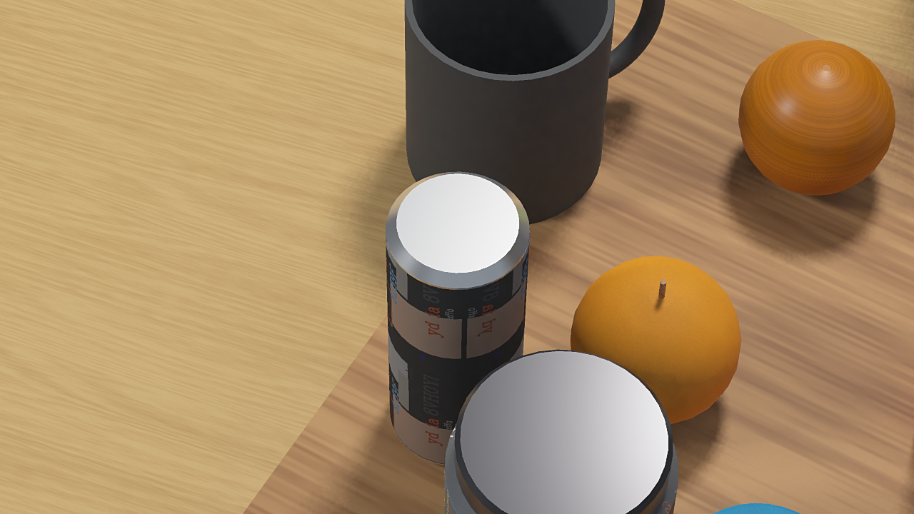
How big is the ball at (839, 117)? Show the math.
Real span ≈ 6.6 cm
Endpoints: (738, 117), (895, 117)
Span in the image = 895 − 738 = 157 px
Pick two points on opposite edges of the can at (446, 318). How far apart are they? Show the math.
Real span ≈ 5.2 cm
Endpoints: (388, 318), (524, 318)
Span in the image = 524 − 388 = 136 px
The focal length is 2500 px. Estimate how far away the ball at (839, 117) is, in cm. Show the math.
Distance from the camera = focal length × real span ÷ span in the image = 2500 × 6.6 ÷ 157 = 105.1 cm
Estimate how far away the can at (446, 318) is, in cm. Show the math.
Distance from the camera = focal length × real span ÷ span in the image = 2500 × 5.2 ÷ 136 = 95.6 cm
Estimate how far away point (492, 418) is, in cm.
87.6
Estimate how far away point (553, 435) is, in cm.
87.2
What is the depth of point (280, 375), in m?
1.03
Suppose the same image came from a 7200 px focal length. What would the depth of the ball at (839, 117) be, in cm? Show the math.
Distance from the camera = focal length × real span ÷ span in the image = 7200 × 6.6 ÷ 157 = 302.7 cm
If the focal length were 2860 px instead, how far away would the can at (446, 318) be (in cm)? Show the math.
Distance from the camera = focal length × real span ÷ span in the image = 2860 × 5.2 ÷ 136 = 109.4 cm
